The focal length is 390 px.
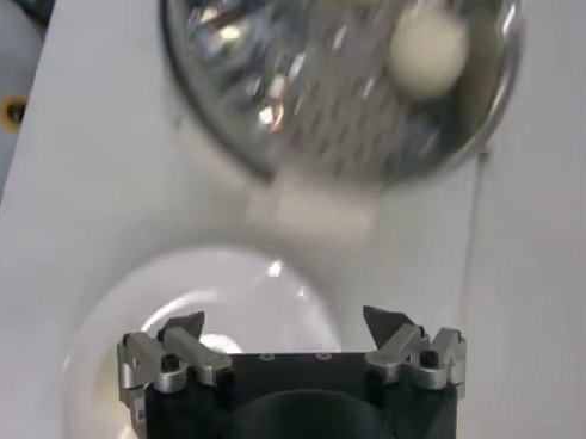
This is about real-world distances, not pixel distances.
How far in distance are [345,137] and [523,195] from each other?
40.8 cm

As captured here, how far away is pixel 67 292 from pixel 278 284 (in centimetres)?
22.8

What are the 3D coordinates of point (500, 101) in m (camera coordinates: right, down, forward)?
(0.177, -0.100, 0.348)

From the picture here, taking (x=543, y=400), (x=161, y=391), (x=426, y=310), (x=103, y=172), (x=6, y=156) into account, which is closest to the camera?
(x=161, y=391)

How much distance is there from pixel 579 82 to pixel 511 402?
20.62 inches

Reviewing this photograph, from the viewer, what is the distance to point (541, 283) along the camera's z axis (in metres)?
0.62

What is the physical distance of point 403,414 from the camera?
0.448 ft

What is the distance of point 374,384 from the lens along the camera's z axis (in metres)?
0.15

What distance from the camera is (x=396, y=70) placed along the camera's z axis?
37.8 centimetres

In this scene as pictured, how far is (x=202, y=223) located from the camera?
1.475 ft

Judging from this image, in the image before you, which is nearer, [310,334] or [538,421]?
[310,334]

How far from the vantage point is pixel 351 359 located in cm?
16.1

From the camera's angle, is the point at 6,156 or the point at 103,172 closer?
the point at 103,172

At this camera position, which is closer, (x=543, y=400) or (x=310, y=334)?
(x=310, y=334)

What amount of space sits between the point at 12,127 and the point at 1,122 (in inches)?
1.01

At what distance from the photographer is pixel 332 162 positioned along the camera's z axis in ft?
1.16

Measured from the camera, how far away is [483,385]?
0.57 metres

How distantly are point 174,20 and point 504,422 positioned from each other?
0.66m

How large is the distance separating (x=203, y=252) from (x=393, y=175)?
213mm

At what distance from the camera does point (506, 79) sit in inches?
13.74

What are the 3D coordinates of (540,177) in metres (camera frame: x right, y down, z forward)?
(0.388, -0.066, 0.642)

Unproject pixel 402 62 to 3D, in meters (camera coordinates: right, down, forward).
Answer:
(0.101, -0.145, 0.373)

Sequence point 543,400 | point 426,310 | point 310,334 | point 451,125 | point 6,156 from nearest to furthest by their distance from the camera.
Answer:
1. point 451,125
2. point 310,334
3. point 426,310
4. point 543,400
5. point 6,156
